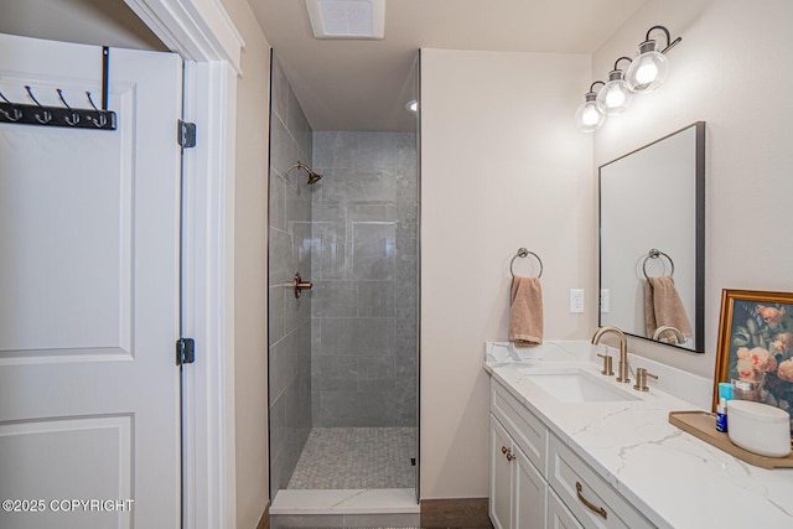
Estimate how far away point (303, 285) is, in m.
2.602
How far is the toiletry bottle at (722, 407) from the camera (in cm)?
106.7
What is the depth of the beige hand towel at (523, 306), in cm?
184.8
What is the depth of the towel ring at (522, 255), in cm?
194.0
